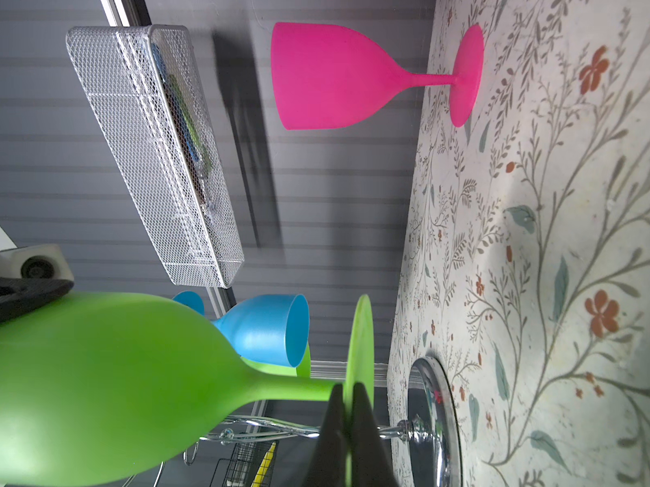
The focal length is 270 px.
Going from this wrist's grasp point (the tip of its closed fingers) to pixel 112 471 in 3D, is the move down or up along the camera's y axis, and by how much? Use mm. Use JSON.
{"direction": "down", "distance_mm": 39}

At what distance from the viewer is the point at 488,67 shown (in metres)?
0.195

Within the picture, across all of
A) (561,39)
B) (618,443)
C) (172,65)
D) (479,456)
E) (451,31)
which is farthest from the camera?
(172,65)

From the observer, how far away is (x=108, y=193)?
2.036 ft

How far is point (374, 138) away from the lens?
1.612 feet

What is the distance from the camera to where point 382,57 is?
23.0cm

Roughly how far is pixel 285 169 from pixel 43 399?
18.63 inches

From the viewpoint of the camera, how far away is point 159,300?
14.3 centimetres

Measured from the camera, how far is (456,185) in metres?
0.256

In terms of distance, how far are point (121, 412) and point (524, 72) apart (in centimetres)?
25.1

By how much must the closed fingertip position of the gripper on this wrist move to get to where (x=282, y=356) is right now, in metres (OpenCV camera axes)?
(-0.053, 0.068, 0.221)

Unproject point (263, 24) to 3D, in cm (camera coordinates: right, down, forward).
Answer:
(-9.0, -31.1, 42.4)

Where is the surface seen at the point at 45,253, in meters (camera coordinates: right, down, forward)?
(-0.215, 0.007, 0.231)

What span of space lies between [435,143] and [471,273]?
0.183 meters

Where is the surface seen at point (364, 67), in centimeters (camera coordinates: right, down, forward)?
(3.4, -13.6, 22.4)

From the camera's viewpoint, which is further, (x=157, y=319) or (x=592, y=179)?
(x=157, y=319)

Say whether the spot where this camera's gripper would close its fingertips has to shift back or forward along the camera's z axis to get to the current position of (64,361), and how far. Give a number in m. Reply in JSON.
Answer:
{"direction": "forward", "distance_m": 0.022}

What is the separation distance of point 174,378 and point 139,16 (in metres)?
0.535

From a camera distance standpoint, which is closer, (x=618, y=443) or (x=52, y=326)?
(x=618, y=443)

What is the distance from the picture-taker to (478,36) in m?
0.210

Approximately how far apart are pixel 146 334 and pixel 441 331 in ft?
0.893

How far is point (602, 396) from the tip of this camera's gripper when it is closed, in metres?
0.098

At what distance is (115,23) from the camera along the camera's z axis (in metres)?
0.423

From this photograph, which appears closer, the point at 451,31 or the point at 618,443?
the point at 618,443

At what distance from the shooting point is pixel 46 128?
557mm

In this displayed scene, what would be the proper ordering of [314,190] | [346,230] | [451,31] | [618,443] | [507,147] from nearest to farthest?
[618,443] → [507,147] → [451,31] → [314,190] → [346,230]

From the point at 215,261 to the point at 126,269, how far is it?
38.2 centimetres
